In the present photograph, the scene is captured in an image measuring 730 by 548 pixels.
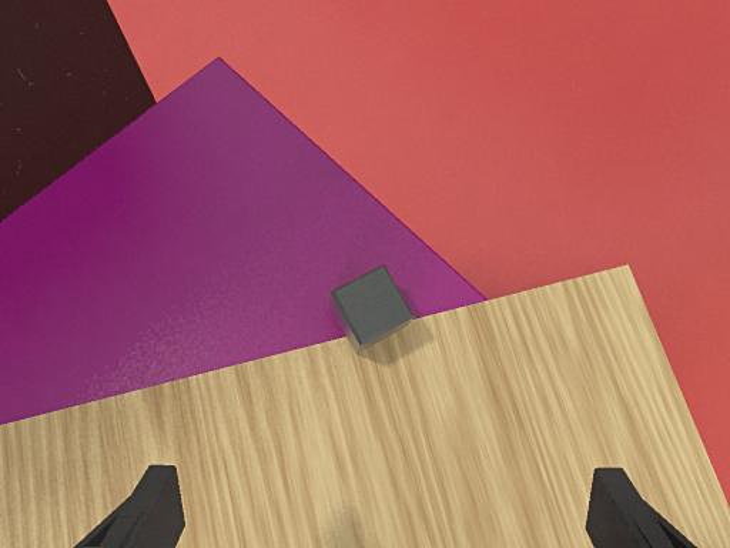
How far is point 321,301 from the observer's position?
0.247 metres

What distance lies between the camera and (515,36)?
110.9 centimetres

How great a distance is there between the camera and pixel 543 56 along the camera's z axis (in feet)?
3.612

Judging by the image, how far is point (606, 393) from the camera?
0.811 feet

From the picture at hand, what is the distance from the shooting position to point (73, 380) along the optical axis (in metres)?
0.228

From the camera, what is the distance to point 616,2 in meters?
1.160

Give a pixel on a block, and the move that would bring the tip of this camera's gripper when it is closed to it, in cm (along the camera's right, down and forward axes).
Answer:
(369,308), offset (-0.3, -4.3, 8.4)

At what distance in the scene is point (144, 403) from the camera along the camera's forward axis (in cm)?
22.8

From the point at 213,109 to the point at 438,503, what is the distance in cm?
21.8

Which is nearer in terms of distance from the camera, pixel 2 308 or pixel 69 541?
pixel 69 541

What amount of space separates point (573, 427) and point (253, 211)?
181mm

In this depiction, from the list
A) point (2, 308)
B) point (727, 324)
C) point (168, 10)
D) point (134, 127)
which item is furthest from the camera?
point (168, 10)

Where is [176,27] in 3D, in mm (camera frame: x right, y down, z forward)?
(-373, -485, 1039)

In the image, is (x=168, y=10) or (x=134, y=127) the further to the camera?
(x=168, y=10)

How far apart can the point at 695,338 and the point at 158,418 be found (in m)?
1.002

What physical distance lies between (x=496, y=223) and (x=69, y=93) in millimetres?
742

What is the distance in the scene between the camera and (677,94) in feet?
3.624

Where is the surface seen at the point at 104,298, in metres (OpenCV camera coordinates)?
(-0.118, 0.011, 0.239)
